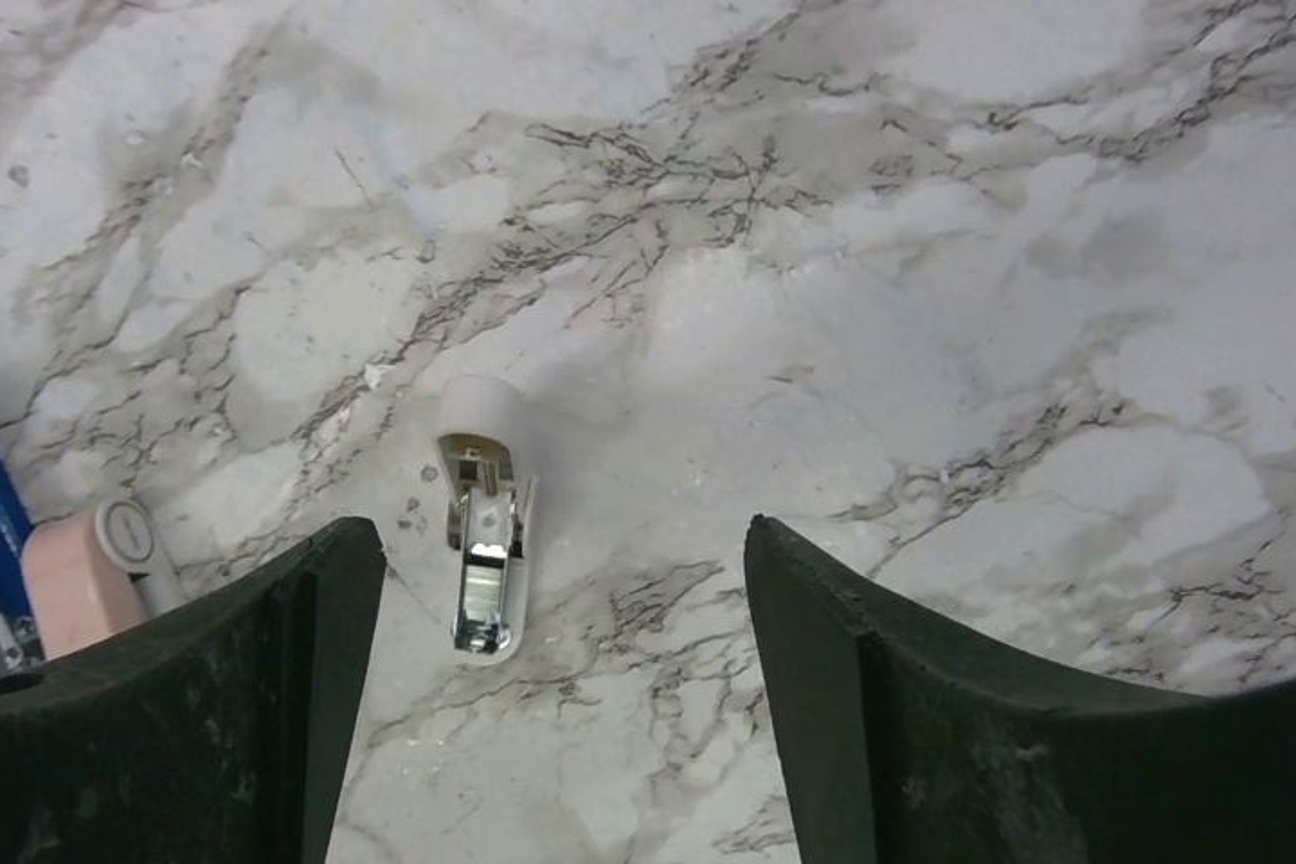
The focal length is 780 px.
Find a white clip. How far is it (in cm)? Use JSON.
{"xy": [485, 423], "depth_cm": 18.7}
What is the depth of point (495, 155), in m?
0.25
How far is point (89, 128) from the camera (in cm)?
25.2
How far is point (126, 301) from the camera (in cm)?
25.7
